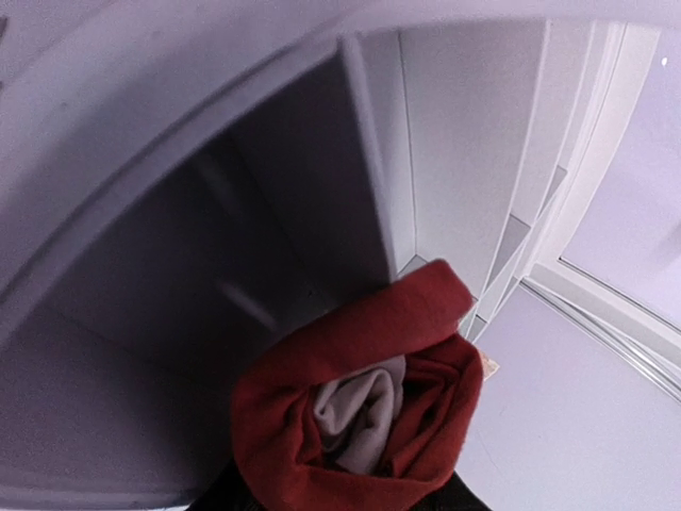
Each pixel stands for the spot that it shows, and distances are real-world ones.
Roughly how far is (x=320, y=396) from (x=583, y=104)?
20.5cm

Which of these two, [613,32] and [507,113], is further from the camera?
[613,32]

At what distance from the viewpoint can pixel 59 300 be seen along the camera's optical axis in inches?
2.44

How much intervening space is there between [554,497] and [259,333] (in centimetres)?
65.4

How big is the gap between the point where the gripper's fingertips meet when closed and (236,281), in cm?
5.3

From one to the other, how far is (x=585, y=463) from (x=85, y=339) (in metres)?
0.727

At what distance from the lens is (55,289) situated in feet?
0.197

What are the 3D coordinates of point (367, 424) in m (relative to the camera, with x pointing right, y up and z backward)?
(0.006, -0.037, -0.071)

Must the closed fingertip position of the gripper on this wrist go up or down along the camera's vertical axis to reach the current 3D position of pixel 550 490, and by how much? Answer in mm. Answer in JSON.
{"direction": "down", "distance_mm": 364}

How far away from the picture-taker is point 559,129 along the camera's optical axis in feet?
0.432

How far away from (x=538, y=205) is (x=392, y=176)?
9.8cm

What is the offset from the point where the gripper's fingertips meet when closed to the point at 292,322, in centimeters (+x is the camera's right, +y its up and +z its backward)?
(-1.8, 2.4, -4.6)

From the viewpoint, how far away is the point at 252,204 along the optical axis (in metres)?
0.092

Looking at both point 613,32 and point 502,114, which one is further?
point 613,32

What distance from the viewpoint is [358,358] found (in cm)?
6.9

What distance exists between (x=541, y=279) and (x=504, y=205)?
275mm

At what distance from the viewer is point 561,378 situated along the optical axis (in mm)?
551

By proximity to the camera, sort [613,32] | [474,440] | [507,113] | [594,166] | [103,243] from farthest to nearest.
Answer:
[474,440] → [594,166] → [613,32] → [507,113] → [103,243]

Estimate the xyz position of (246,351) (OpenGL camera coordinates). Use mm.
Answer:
(-33, -37, -126)

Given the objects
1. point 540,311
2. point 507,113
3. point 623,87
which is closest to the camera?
point 507,113

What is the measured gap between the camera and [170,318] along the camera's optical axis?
0.297 feet

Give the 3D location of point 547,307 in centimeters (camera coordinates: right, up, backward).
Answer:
(41.1, -11.1, -62.2)

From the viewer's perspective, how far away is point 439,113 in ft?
0.347

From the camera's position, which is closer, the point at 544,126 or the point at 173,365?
the point at 173,365

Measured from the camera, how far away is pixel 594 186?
0.759 ft

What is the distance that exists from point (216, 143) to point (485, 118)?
0.072 metres

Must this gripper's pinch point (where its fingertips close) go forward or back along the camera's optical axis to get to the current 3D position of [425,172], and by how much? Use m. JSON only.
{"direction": "forward", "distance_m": 0.042}
